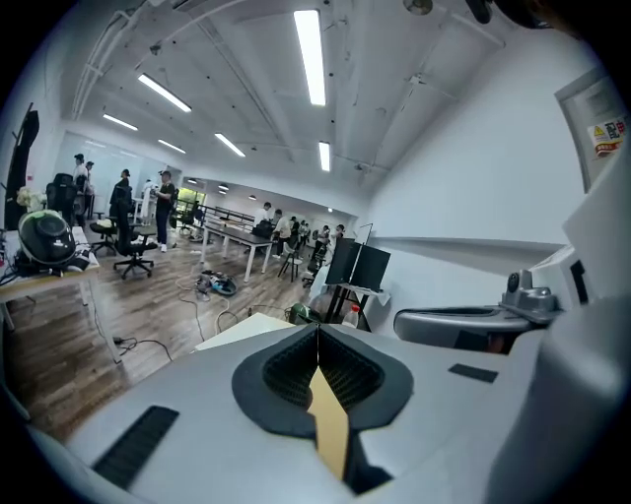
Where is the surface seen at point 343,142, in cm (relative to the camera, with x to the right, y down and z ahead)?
(59.1, -231.2, 274.0)

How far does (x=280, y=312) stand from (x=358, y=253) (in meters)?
1.33

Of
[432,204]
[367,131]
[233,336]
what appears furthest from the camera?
[367,131]

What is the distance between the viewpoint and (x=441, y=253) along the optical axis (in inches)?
44.12

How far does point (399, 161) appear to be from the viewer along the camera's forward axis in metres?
2.38

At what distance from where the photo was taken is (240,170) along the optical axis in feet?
15.16

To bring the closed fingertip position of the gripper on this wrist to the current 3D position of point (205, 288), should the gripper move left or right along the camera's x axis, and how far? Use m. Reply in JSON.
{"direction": "left", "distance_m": 1.559}

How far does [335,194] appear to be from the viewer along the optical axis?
4604mm

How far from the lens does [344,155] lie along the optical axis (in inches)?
126.35

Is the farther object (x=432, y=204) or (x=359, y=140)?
(x=359, y=140)

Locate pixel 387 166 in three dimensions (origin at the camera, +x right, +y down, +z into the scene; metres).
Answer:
(1.607, -1.871, 2.881)

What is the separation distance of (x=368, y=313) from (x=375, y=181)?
11.260 feet

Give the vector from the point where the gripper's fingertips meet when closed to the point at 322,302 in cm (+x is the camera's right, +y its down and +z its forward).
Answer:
(12.3, 91.3, 255.2)

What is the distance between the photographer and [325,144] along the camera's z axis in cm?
240.3

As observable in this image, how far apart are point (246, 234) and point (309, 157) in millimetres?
3021

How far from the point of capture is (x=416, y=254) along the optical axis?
152.1cm

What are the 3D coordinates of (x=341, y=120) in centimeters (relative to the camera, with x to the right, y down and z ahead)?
(45.7, -230.8, 212.6)

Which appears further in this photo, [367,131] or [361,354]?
[367,131]

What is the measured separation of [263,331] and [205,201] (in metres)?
6.55

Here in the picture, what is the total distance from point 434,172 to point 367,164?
2125 millimetres

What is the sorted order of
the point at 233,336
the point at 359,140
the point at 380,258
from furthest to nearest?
the point at 359,140 > the point at 380,258 > the point at 233,336

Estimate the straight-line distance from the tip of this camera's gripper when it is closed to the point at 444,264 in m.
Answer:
1.44

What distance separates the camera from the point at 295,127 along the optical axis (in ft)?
9.34

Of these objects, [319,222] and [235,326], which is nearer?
[235,326]

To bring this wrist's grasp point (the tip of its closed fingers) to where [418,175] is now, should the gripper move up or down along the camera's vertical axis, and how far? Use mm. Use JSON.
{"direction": "up", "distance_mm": 1031}

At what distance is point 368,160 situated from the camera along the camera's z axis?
10.349 feet

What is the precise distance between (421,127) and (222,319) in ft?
11.99
